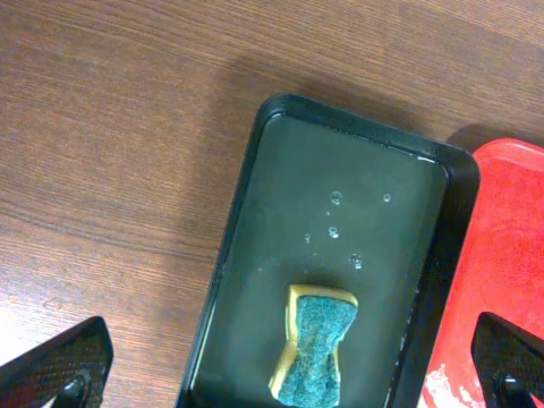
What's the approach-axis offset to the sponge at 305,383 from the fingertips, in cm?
roughly 13.1 cm

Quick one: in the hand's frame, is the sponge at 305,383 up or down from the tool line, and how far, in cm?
down 18.7 cm

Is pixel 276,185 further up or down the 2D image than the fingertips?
up

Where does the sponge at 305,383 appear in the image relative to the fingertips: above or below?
below

